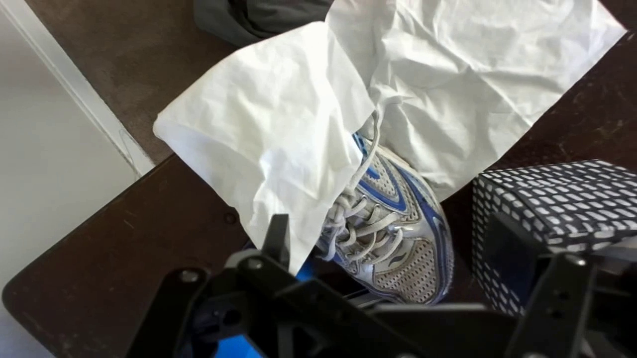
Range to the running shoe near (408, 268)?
The running shoe near (408, 268) sits about 0.304 m away.
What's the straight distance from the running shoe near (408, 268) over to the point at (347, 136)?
~0.139 m
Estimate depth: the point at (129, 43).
1.094 m, roughly.
